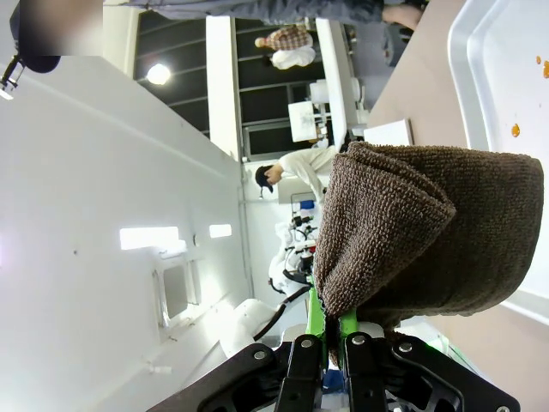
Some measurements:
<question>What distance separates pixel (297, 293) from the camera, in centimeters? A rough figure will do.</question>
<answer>109 centimeters</answer>
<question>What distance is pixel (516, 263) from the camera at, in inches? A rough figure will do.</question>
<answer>4 inches</answer>
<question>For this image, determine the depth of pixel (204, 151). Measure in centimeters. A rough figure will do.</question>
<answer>458 centimeters</answer>
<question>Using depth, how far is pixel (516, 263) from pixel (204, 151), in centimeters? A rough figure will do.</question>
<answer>470 centimeters</answer>
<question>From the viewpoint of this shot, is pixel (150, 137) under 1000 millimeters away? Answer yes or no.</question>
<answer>no</answer>
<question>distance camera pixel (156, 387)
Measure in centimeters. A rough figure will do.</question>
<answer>237 centimeters</answer>
